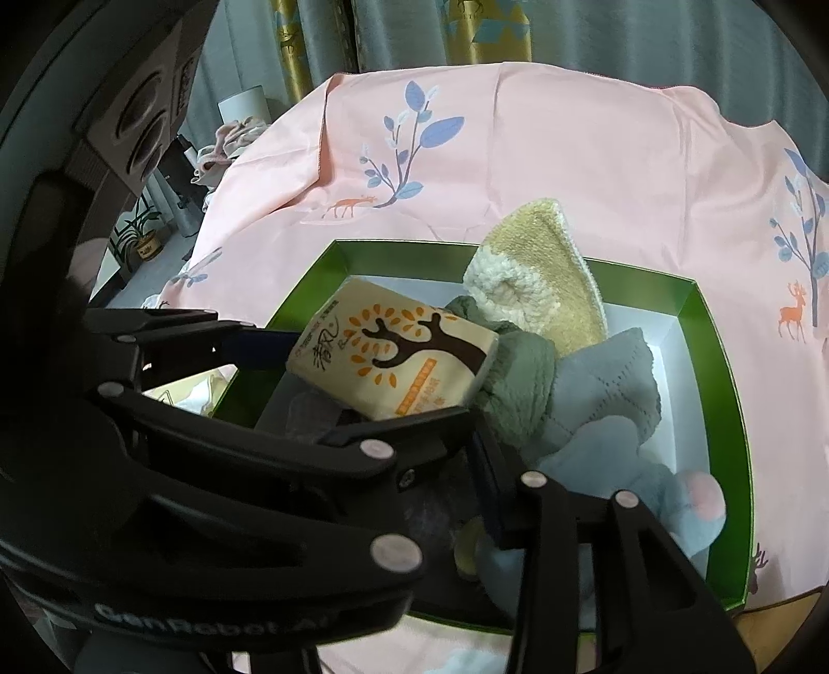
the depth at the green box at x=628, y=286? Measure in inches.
About 6.8 inches.
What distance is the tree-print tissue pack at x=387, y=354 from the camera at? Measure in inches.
About 4.7 inches.
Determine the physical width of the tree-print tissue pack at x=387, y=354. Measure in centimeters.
About 5.0 centimeters.
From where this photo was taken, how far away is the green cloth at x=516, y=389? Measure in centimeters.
About 11.9 centimeters.
